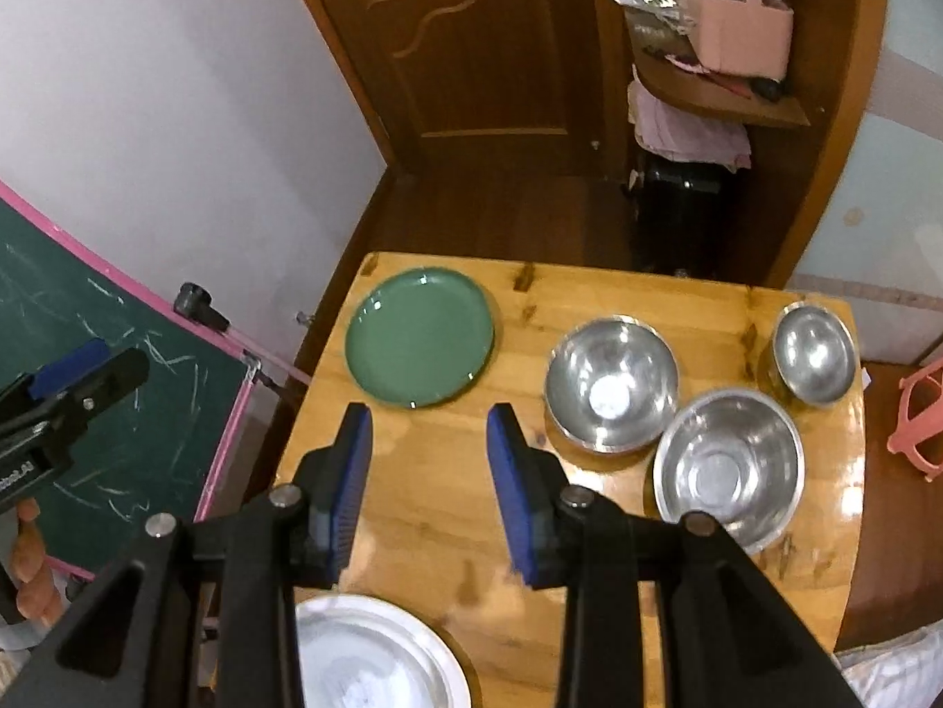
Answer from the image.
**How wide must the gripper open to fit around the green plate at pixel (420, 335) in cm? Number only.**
17

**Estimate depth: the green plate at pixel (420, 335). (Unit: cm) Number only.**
49

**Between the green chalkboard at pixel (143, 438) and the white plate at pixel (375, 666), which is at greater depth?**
green chalkboard

